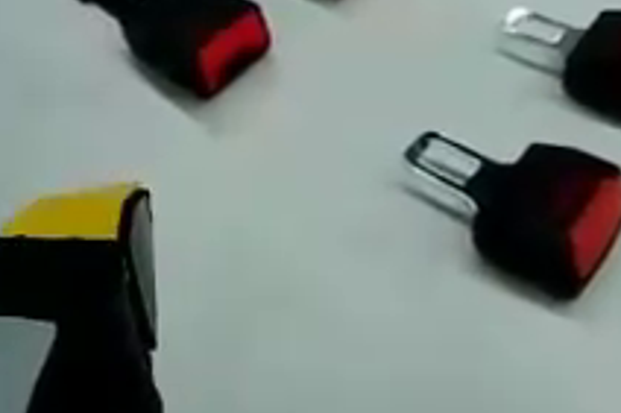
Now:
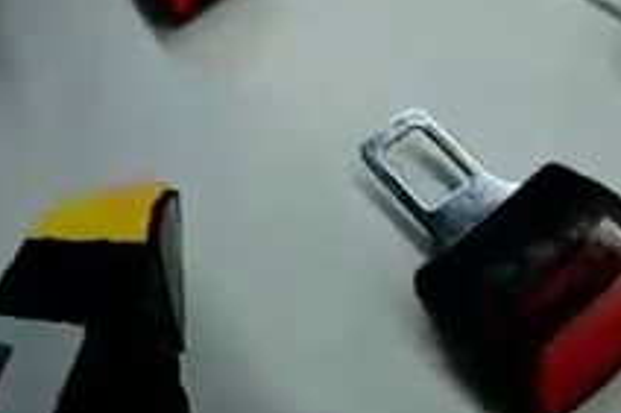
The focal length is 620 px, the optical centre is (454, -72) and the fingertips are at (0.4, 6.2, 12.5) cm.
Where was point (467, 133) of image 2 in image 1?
[461, 143]
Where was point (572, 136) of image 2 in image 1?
[530, 136]
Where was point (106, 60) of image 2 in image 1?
[142, 123]
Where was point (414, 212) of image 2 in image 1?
[452, 186]
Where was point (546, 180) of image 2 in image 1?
[534, 153]
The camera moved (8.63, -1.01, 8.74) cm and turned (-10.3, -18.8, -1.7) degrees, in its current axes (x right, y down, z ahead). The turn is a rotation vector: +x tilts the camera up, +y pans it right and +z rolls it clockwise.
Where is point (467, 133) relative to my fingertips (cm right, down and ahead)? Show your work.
Same point in image 1: (461, 143)
Lens distortion: small
Without the rotation = (461, 143) rotated by (10.3, 18.8, 1.7) degrees = (663, 35)
Disparity in x = 663 - 467 = 196 px
Pixels from centre = 663 - 454 = 209 px
Depth = (focal length * move right - pixels from centre * move ahead) / disparity = (620 * 8.63 - 209 * 8.74) / 196 = (5350.6 - 1826.66) / 196 = 3523.94 / 196 = 18.0 cm
Right of the camera ≈ 0.4 cm
Down from the camera ≈ 6.2 cm
From the fingertips = (right, down, depth) - fingertips = (0.4, 6.2, 18.0) - (0.4, 6.2, 12.5) = (0.0, 0.0, 5.5) cm
Would the fingertips close on that exact spot? no
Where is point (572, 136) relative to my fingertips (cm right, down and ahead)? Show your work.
Same point in image 1: (530, 136)
Lens distortion: large, but it mostly cancels out here
Without the rotation = (530, 136) rotated by (10.3, 18.8, 1.7) degrees = (740, 36)
Disparity in x = 740 - 572 = 168 px
Pixels from centre = 740 - 454 = 286 px
Depth = (focal length * move right - pixels from centre * move ahead) / disparity = (620 * 8.63 - 286 * 8.74) / 168 = (5350.6 - 2499.64) / 168 = 2850.96 / 168 = 17.0 cm
Right of the camera ≈ 3.4 cm
Down from the camera ≈ 6.0 cm
From the fingertips = (right, down, depth) - fingertips = (3.4, 6.0, 17.0) - (0.4, 6.2, 12.5) = (3.0, -0.2, 4.5) cm
Would the fingertips close on that exact spot? no
